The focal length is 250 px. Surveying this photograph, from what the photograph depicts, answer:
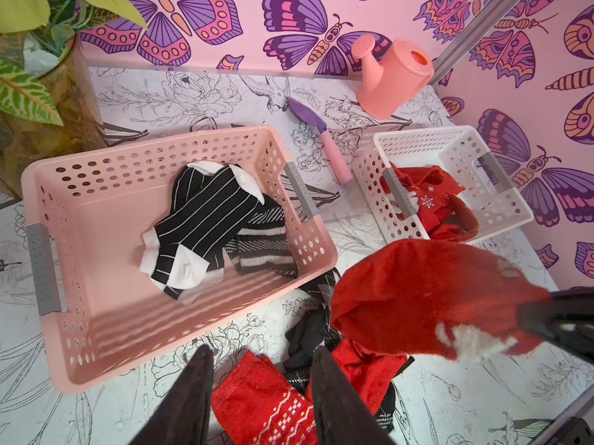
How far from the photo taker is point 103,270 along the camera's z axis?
27.5 cm

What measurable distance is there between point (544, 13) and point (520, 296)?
73.2 centimetres

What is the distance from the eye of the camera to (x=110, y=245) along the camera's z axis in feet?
0.94

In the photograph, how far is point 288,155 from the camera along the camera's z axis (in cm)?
35.5

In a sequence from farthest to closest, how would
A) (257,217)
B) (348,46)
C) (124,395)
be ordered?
(348,46), (257,217), (124,395)

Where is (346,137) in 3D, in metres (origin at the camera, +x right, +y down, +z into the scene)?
(0.100, -0.170, 0.546)

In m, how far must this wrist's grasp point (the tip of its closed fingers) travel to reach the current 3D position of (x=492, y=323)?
0.15

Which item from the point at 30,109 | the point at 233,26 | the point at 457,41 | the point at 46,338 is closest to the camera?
the point at 30,109

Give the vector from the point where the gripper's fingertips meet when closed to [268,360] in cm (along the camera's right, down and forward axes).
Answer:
(-2.5, 11.1, 21.5)

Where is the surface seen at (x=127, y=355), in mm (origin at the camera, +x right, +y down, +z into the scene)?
(-182, 134, 248)

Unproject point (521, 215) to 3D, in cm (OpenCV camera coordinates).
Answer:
(42.6, -1.3, 54.6)

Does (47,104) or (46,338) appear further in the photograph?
(46,338)

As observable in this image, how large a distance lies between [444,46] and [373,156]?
49.7cm

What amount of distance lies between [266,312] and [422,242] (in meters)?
0.22

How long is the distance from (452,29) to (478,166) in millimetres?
349

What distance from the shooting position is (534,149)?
650 mm

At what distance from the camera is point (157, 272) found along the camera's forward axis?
0.28 metres

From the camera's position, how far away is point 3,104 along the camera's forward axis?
12.4cm

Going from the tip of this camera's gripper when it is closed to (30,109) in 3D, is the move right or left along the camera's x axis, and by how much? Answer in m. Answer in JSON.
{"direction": "left", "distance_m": 0.151}

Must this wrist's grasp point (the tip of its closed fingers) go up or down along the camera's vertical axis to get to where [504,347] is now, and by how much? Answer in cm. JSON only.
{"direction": "down", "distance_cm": 2.1}

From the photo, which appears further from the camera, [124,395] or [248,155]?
[248,155]

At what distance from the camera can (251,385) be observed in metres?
0.28

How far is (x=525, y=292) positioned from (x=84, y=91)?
0.40 metres

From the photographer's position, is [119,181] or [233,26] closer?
[119,181]

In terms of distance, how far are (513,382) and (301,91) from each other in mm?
626

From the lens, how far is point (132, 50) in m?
0.40

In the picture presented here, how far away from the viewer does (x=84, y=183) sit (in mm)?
268
